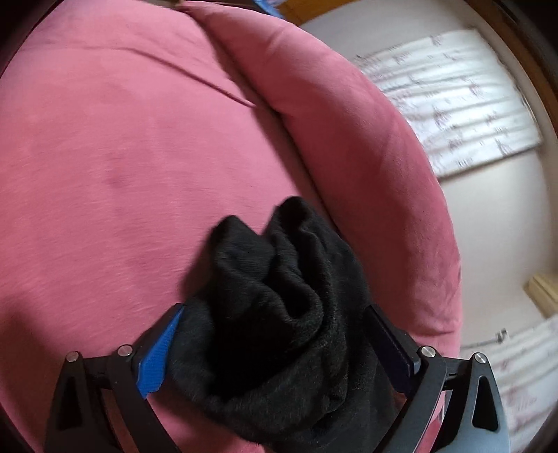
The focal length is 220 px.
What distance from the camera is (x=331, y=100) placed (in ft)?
0.779

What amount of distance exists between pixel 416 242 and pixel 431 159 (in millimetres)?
1888

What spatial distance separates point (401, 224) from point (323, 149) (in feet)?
0.502

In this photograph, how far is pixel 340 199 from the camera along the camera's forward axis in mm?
302

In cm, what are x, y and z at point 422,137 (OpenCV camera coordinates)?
(134.8, -96.2, 148.0)

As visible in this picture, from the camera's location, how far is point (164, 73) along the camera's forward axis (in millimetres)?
131

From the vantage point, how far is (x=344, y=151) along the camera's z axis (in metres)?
0.264

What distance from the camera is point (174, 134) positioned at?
0.422 ft

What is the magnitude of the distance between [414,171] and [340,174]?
107 mm

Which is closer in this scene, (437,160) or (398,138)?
(398,138)

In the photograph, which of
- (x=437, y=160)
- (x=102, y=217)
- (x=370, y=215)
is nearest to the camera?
(x=102, y=217)

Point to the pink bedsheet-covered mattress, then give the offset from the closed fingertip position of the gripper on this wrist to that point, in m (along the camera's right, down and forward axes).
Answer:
[105, 157], offset (-0.095, -0.081, -0.047)

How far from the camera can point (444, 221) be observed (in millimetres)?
252

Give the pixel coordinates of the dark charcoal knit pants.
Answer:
[279,296]

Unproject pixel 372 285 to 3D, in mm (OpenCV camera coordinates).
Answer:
(161, 74, 331)

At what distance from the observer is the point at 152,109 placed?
0.116m

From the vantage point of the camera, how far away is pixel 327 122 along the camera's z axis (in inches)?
10.08

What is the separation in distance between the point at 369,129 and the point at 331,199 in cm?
12.1

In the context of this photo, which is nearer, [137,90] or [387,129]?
[137,90]
